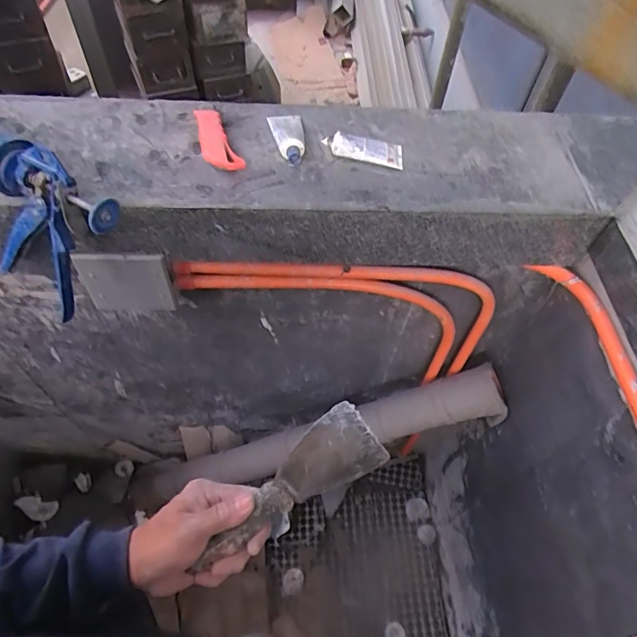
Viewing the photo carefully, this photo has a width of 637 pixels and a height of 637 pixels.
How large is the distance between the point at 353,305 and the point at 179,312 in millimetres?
311

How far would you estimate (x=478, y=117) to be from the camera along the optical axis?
0.715m

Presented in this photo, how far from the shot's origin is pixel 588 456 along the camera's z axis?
694 mm

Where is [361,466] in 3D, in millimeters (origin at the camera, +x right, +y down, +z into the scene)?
(40, 136, 441)

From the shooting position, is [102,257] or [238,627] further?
[238,627]

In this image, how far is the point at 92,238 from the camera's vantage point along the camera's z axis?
596 millimetres

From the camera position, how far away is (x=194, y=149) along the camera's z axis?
2.097ft

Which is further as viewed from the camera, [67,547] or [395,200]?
[395,200]

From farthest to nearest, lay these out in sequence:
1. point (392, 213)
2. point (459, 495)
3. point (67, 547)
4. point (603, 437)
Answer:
point (459, 495) → point (603, 437) → point (392, 213) → point (67, 547)

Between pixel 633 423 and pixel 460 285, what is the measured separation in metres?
0.298

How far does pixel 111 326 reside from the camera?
2.885 ft

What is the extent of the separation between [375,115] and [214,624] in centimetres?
132.7

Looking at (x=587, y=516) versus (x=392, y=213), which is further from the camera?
(x=587, y=516)

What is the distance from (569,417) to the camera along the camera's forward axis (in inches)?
29.23

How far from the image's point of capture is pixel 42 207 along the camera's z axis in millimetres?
517

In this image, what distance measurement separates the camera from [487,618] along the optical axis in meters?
1.079

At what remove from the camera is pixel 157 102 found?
0.689 meters

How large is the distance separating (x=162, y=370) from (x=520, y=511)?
0.770 meters

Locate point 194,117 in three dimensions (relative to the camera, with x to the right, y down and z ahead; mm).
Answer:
(-172, -280, 664)

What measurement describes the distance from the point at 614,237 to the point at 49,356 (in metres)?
0.997

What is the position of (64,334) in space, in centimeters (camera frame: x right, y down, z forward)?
(-48.1, 3.0, 90.3)

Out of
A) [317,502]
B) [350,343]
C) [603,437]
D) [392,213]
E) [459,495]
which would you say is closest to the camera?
[392,213]

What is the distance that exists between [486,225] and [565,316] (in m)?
0.250
